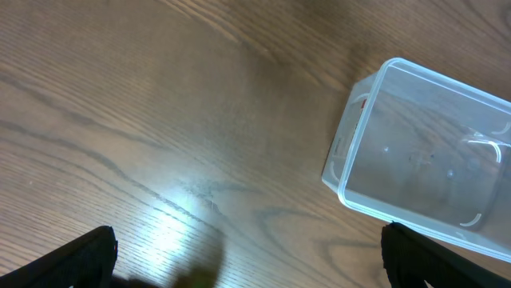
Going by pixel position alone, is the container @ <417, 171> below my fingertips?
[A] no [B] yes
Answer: A
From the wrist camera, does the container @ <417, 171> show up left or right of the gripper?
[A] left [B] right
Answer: B
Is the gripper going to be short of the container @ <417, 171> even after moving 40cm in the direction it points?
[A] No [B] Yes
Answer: A
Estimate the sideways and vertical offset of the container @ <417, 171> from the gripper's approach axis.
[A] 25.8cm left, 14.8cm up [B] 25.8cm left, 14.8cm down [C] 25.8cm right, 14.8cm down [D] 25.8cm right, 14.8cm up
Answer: C
